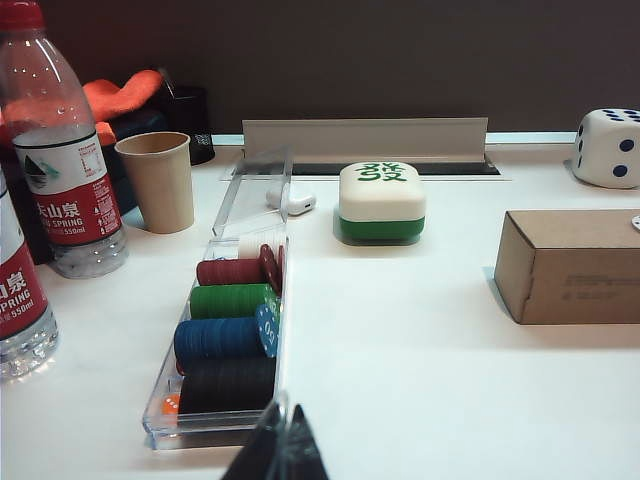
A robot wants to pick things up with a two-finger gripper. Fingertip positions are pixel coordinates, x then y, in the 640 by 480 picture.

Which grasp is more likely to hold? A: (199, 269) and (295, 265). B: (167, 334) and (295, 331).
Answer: B

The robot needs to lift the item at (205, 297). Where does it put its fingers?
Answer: [[177, 314], [296, 292]]

